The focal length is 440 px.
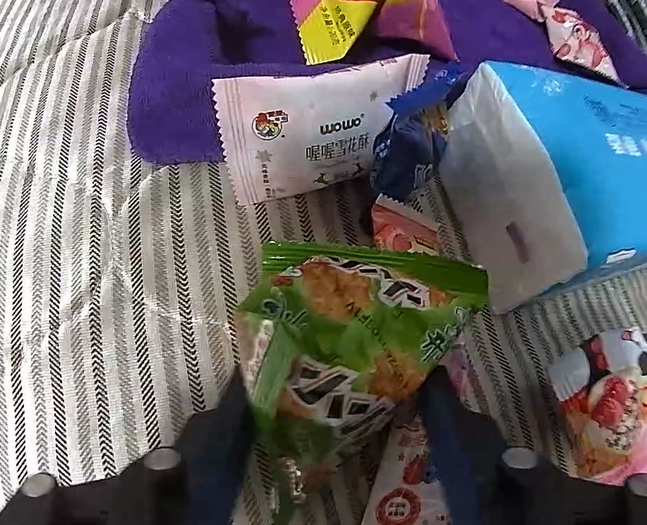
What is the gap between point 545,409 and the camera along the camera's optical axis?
149 mm

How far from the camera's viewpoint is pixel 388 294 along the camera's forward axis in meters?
0.105

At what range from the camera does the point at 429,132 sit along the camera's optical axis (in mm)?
140

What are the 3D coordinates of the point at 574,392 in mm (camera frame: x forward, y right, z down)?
(118, 80, 42)

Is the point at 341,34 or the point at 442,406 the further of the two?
the point at 341,34

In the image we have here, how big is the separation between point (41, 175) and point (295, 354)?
0.433 feet

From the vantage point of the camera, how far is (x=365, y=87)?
0.435ft

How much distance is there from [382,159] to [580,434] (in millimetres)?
108

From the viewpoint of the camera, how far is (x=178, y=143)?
0.493 ft

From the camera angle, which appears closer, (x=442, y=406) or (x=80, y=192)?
(x=442, y=406)

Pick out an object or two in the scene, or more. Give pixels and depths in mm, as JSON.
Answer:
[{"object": "pink panda bag", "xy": [629, 411], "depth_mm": 102}, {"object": "green snack bag", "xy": [348, 327], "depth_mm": 99}, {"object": "white packet", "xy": [319, 130], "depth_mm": 133}]

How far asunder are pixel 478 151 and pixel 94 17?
0.683 ft

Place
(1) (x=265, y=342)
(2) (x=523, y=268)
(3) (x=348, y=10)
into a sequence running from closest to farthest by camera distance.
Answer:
(1) (x=265, y=342), (2) (x=523, y=268), (3) (x=348, y=10)

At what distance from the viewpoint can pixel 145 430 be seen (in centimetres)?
11.8

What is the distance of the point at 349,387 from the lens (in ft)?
0.315

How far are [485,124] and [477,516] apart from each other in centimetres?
13.2

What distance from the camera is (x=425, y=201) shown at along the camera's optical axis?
176mm

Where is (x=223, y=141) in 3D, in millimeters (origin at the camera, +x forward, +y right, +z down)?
(131, -32, -38)
